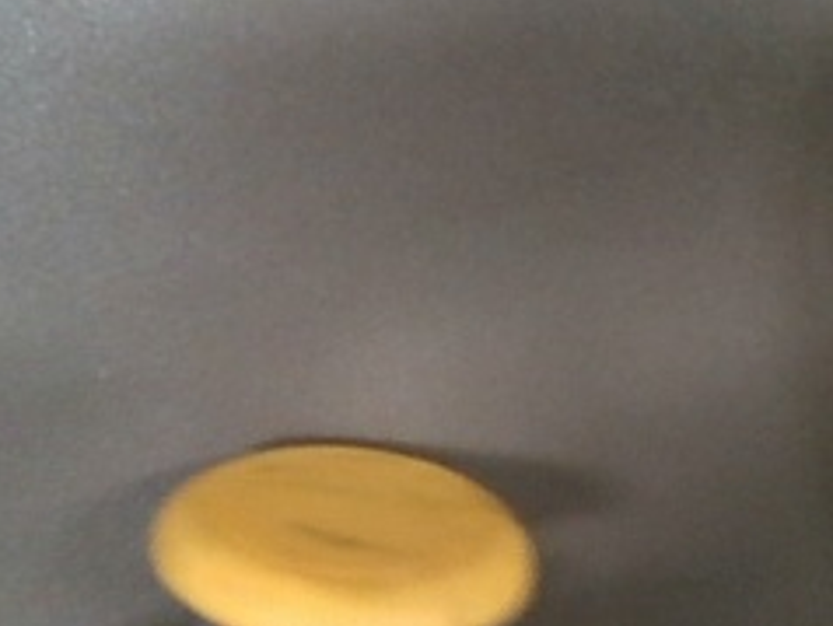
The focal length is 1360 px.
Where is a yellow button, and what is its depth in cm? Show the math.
Position in the image: (337, 596)
Opposite edges: (152, 561), (537, 561)
Size in the image = 537 - 152 = 385 px
Real size ~ 3.8 cm
Distance = focal length * real size / size in the image = 1360 * 3.8 / 385 = 13.4 cm
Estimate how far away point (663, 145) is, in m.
0.146
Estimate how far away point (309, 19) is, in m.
0.143
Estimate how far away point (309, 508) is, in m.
0.135
